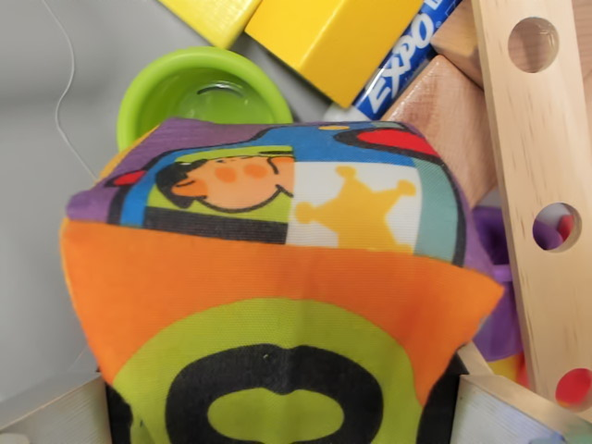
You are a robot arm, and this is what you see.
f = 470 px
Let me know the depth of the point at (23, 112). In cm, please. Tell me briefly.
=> About 14.5 cm.
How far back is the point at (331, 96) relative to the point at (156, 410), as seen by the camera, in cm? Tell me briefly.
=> Estimated 5.6 cm.
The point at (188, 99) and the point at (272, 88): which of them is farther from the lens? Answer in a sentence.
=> The point at (188, 99) is the farther one.
